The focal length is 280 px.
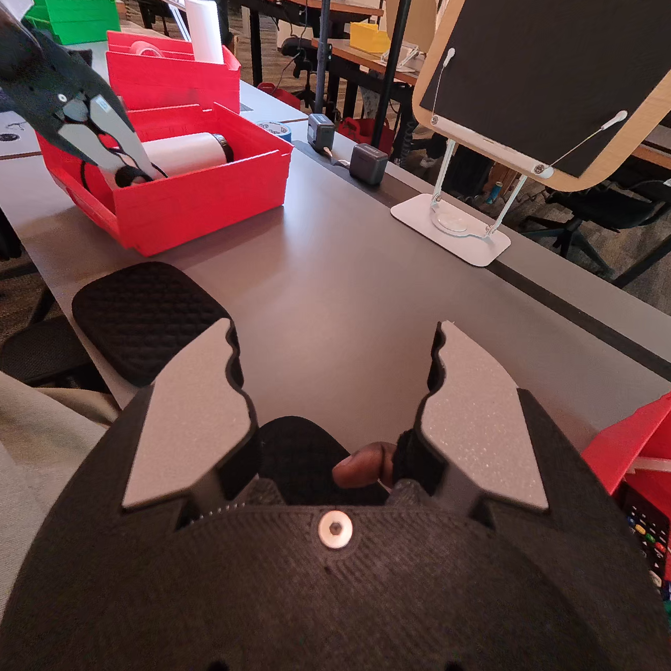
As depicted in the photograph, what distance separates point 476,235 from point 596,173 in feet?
0.655

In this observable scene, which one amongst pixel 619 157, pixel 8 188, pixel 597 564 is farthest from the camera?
pixel 8 188

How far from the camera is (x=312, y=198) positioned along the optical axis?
572 mm

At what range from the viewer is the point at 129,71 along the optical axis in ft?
2.050

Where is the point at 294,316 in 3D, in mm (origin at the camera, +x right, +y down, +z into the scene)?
(-55, -25, 377)

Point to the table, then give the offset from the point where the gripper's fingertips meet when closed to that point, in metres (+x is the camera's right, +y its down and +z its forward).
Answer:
(345, 276), offset (0.016, -0.085, 0.298)

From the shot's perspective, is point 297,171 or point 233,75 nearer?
point 297,171

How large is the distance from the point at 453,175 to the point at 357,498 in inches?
93.87

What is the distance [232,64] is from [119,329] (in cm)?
82.1

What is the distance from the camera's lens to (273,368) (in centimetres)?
32.5

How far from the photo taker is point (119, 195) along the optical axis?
316 mm

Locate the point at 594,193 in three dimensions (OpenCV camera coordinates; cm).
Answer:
(135.1, -73.9, 146.8)

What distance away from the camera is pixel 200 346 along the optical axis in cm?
10.3

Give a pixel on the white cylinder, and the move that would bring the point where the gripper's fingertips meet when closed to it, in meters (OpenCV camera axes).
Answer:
[185, 154], offset (-0.249, -0.292, 0.323)

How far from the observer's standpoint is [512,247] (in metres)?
0.578

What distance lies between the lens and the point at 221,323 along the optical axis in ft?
0.385

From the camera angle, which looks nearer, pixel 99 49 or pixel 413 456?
pixel 413 456

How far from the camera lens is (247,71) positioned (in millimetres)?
3415

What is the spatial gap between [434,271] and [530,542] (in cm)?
48.0
